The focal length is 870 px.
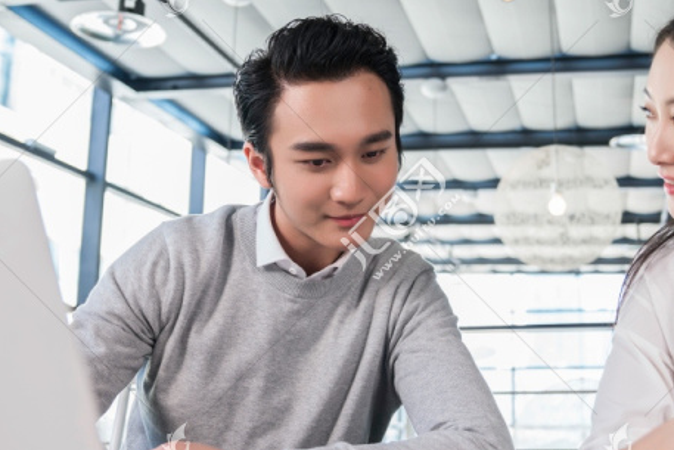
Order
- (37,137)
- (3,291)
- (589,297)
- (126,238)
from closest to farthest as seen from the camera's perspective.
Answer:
(3,291) < (37,137) < (126,238) < (589,297)

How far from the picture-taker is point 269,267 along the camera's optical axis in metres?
1.49

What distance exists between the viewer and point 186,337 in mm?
1473

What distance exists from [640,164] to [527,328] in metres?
2.93

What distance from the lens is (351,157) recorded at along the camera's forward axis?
56.6 inches

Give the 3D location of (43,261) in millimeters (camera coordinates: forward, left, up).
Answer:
(441, 144, -18)

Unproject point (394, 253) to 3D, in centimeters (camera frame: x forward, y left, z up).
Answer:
(154, -10, -5)

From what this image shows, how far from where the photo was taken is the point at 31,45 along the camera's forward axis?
540 cm

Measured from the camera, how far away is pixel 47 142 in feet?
19.1

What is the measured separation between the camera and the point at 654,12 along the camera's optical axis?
452 centimetres

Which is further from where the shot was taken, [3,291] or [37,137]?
[37,137]

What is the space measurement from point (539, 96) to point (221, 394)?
485cm

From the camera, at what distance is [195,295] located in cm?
147

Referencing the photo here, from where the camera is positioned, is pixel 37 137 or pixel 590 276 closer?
pixel 37 137

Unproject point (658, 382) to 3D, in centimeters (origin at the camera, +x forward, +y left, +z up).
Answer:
(129, -49, -24)

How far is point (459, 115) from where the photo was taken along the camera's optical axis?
646cm

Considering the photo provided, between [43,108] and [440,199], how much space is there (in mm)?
3671

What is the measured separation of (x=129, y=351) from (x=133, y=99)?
16.6 feet

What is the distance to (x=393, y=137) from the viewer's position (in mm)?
1531

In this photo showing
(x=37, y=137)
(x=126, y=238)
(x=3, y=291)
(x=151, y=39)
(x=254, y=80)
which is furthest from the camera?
(x=126, y=238)

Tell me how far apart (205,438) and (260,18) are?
3837 millimetres

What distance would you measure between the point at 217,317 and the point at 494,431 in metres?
0.54

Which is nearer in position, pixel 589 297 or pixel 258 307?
pixel 258 307
